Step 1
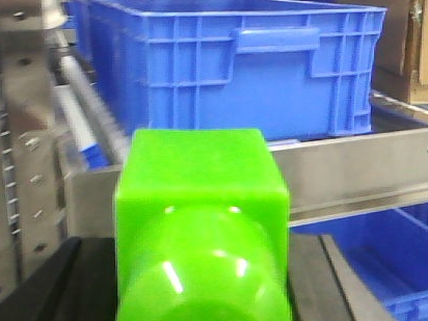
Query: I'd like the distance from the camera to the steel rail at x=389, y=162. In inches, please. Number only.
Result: 27.6
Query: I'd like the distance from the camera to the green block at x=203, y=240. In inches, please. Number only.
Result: 3.3
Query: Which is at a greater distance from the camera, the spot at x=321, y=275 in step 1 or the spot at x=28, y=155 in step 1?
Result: spot at x=28, y=155 in step 1
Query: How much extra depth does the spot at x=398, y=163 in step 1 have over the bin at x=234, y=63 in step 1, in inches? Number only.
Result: 5.2
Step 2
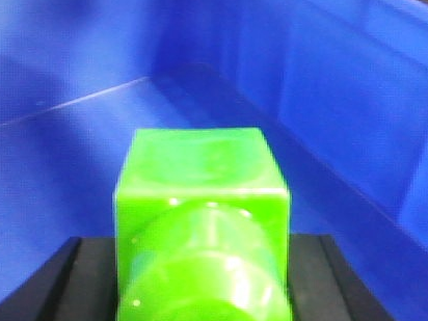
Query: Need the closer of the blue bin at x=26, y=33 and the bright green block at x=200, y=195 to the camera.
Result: bright green block
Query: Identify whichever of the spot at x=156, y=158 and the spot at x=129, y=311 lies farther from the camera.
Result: spot at x=156, y=158
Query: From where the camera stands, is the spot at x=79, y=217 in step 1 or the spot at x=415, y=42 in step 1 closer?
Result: spot at x=79, y=217 in step 1
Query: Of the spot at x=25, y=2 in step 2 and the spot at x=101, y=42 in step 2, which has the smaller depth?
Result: spot at x=25, y=2 in step 2
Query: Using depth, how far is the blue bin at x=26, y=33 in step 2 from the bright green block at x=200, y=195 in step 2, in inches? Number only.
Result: 14.7
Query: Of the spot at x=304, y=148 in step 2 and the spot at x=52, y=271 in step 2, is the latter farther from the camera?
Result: no
